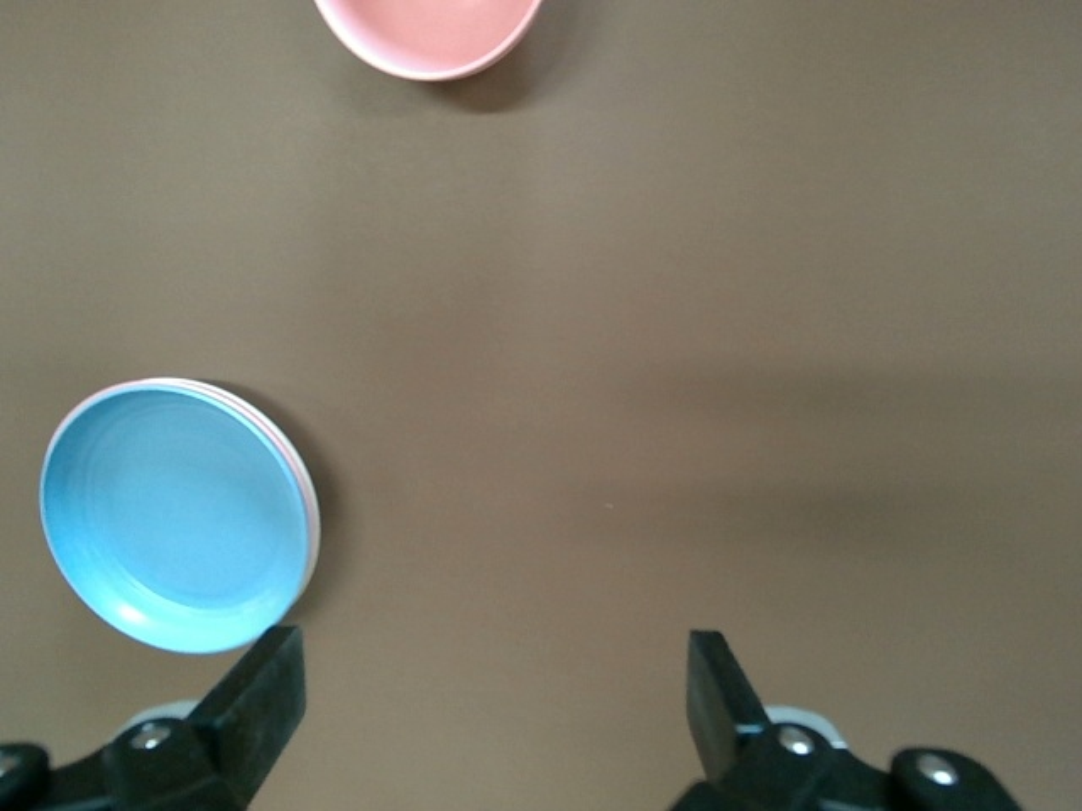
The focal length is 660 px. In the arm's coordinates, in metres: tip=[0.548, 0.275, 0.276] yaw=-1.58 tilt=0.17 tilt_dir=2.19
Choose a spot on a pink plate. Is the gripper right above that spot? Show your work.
Pink plate: at (426, 41)
Where the gripper would land: (583, 406)
Error right in the picture ≈ -0.090 m
Error up in the picture ≈ 0.223 m
Picture right, in the arm's axes = (cos(yaw), sin(yaw)) = (cos(-1.58), sin(-1.58)) = (-0.009, -1.000)
Picture up, in the arm's axes = (-sin(yaw), cos(yaw)) = (1.000, -0.009)
Move = error right × picture right + error up × picture up = -0.090 × (-0.009, -1.000) + 0.223 × (1.000, -0.009) = (0.224, 0.088) m
Goal = tip + move = (0.548, 0.275) + (0.224, 0.088) = (0.772, 0.363) m
Distance to move = √(0.224² + 0.088²) = 0.241 m
Lined up (within 0.02 m)? 0.241 ≥ 0.02, so no
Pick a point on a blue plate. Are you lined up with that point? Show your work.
Blue plate: at (181, 511)
Where the gripper would land: (583, 406)
Error right in the picture ≈ -0.297 m
Error up in the picture ≈ -0.081 m
Picture right, in the arm's axes = (cos(yaw), sin(yaw)) = (cos(-1.58), sin(-1.58)) = (-0.009, -1.000)
Picture up, in the arm's axes = (-sin(yaw), cos(yaw)) = (1.000, -0.009)
Move = error right × picture right + error up × picture up = -0.297 × (-0.009, -1.000) + (-0.081) × (1.000, -0.009) = (-0.078, 0.298) m
Goal = tip + move = (0.548, 0.275) + (-0.078, 0.298) = (0.470, 0.573) m
Distance to move = √((-0.078)² + 0.298²) = 0.308 m
Lined up (within 0.02 m)? 0.308 ≥ 0.02, so no
